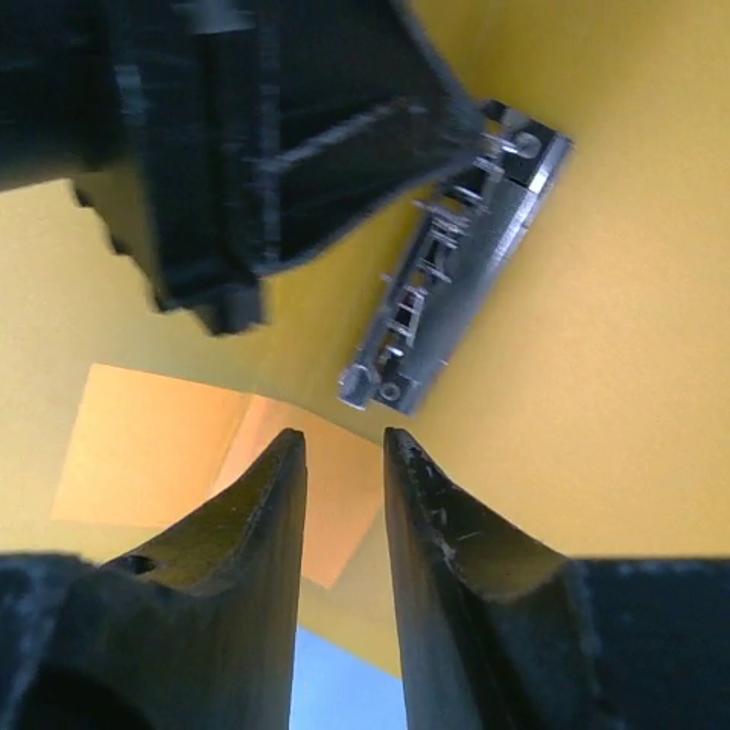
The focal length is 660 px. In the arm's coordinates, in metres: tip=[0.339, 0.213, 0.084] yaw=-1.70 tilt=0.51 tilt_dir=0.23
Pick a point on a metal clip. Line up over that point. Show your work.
Metal clip: at (481, 206)
Spot straight below the gripper: (383, 343)
Offset right in the image ≈ 0.027 m
Offset up in the image ≈ 0.044 m
Image right, in the arm's axes = (cos(yaw), sin(yaw)) = (cos(-1.70), sin(-1.70)) = (-0.129, -0.992)
Image up, in the arm's axes = (-sin(yaw), cos(yaw)) = (0.992, -0.129)
Move = offset right × image right + offset up × image up = 0.027 × (-0.129, -0.992) + 0.044 × (0.992, -0.129) = (0.040, -0.032) m
Goal = tip + move = (0.339, 0.213) + (0.040, -0.032) = (0.379, 0.181) m
Distance to move = √(0.040² + (-0.032)²) = 0.051 m
Lined up already (within 0.02 m)? 0.051 ≥ 0.02, so no
